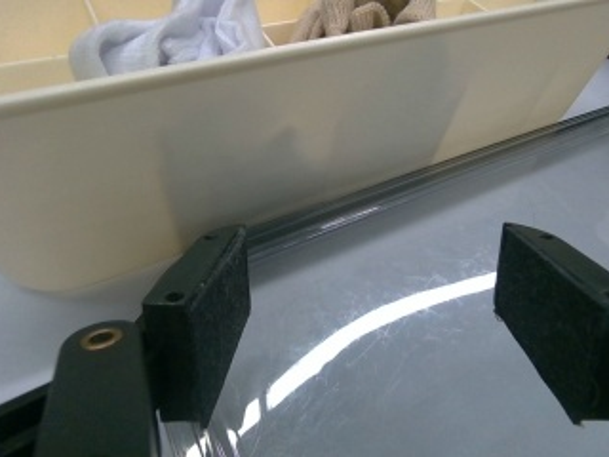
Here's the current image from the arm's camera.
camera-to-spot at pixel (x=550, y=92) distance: 0.186 metres
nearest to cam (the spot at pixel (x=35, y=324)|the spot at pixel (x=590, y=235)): The spot at pixel (x=35, y=324)
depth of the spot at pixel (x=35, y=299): 0.139 metres
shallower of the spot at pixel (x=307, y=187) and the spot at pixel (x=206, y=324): The spot at pixel (x=206, y=324)
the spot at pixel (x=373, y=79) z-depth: 0.125 metres
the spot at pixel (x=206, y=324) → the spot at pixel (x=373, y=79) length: 0.091 metres
